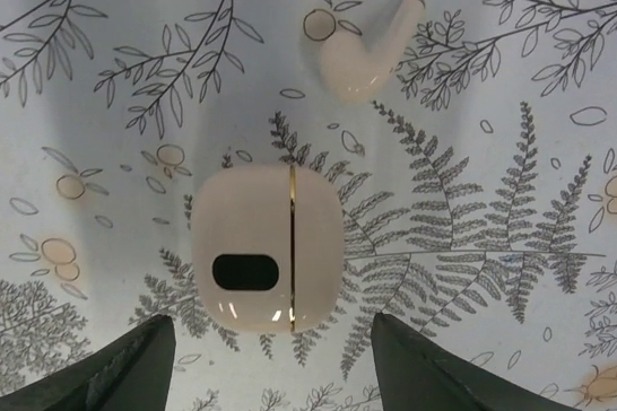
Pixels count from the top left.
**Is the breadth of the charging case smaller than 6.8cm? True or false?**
True

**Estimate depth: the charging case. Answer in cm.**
Approximately 13.7cm

